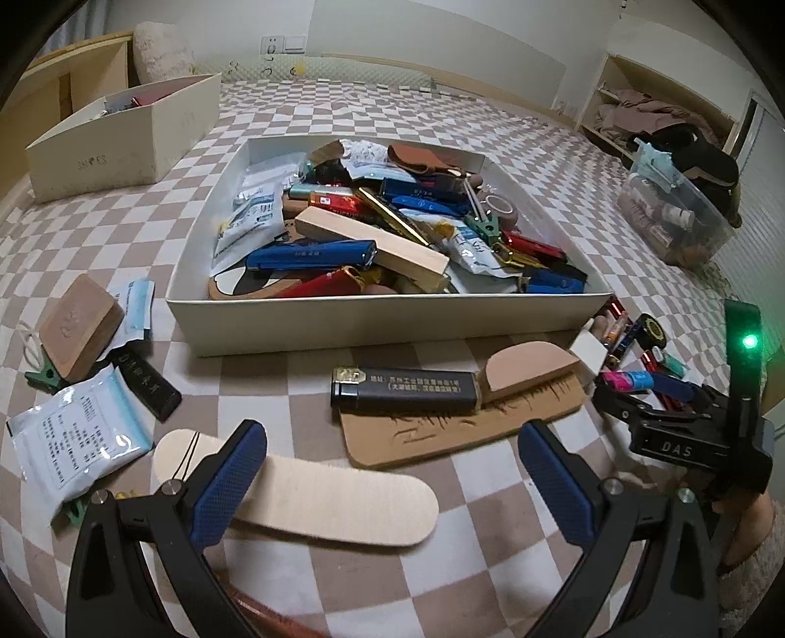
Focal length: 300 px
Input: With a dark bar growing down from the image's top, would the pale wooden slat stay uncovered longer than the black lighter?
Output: Yes.
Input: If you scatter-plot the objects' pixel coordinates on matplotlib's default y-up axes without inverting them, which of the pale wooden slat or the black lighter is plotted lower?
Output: The black lighter.
